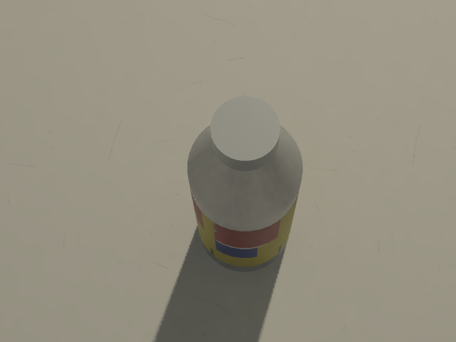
Tell me how far it is between the point at [63, 320] and the bottle near [244, 184]. [millimeters] Roughly is fine. Number only. -> 179
Tell me how far it is between the point at [107, 28] and the point at [218, 169]. [millimeters] Roughly is fine. Number only. -> 221
Tell me how far it is between the point at [182, 194] and the point at [287, 288]. [millimeters] Roughly is fine. Number only. -> 89
Tell me how far it is between the point at [286, 188] and the point at [138, 54]. [millimeters] Roughly is fine. Number only. -> 203
